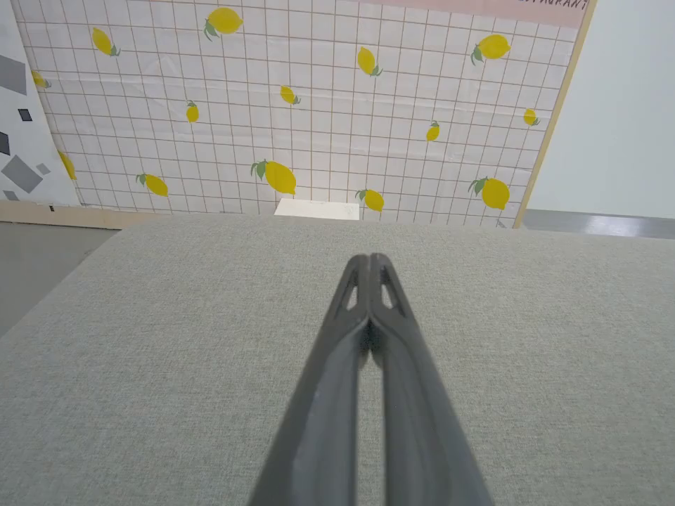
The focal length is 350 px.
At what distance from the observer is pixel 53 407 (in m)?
0.229

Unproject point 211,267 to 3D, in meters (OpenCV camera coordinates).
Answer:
(-0.127, 0.014, 0.355)

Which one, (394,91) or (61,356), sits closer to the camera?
(61,356)

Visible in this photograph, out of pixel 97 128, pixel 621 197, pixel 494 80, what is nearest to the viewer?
pixel 494 80

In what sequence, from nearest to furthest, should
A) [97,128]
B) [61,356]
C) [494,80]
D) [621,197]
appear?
[61,356] < [494,80] < [97,128] < [621,197]

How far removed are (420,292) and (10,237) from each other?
129.7cm

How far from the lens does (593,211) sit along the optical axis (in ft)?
3.636

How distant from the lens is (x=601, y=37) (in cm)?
81.8

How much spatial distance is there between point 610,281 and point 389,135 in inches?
24.75

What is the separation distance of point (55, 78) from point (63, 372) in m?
0.894

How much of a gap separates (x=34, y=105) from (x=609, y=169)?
5.331 ft

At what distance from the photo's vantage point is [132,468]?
7.77 inches

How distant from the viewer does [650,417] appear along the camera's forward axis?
219 millimetres

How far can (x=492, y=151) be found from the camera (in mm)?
862

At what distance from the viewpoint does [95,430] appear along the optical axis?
8.50 inches

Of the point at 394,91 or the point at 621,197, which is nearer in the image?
the point at 394,91

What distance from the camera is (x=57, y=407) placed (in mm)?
229

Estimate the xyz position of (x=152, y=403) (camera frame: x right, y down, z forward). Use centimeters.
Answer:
(-12.1, 9.8, 23.1)

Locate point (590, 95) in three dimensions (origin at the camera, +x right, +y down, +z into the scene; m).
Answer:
(0.711, -0.446, 0.900)

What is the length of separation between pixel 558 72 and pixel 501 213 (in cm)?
37.6

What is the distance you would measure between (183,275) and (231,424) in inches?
6.95

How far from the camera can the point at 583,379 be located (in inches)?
9.55

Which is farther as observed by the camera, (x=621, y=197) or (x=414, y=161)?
(x=621, y=197)
